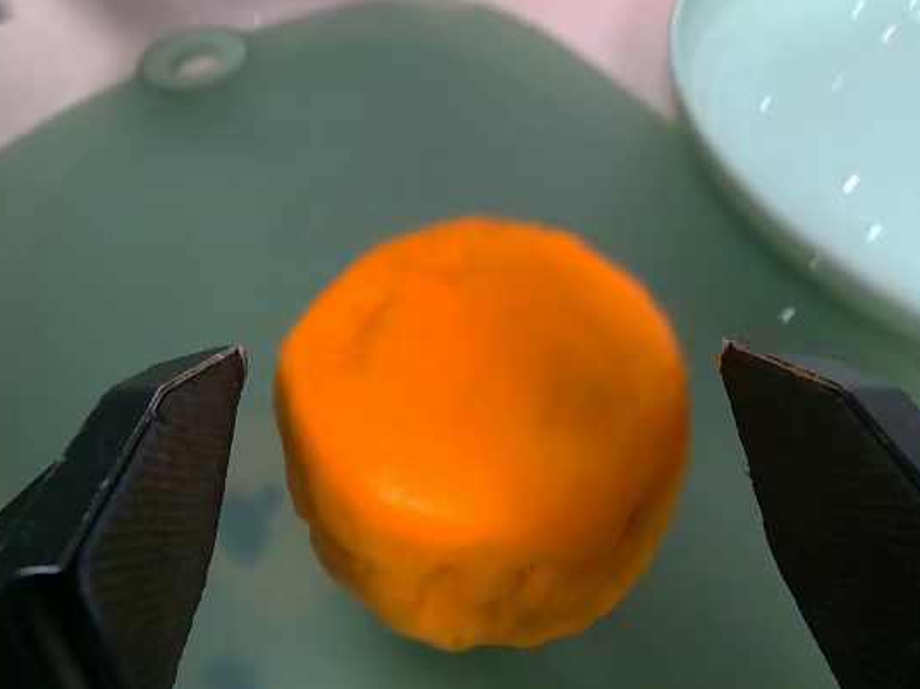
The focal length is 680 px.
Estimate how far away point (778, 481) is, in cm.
8.4
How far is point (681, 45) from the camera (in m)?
0.190
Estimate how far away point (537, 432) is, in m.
0.081
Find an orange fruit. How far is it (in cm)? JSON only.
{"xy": [485, 425], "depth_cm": 8.1}
